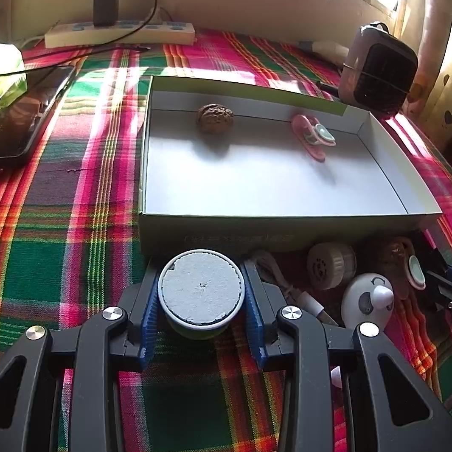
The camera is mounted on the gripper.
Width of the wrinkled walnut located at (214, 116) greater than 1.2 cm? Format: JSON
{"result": true}
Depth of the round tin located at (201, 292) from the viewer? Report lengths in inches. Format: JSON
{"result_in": 3.7}
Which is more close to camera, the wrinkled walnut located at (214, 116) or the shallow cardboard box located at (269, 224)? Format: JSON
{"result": "shallow cardboard box"}
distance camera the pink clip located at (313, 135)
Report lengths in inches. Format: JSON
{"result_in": 8.4}
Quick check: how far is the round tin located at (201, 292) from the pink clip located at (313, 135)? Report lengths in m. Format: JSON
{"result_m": 0.179}
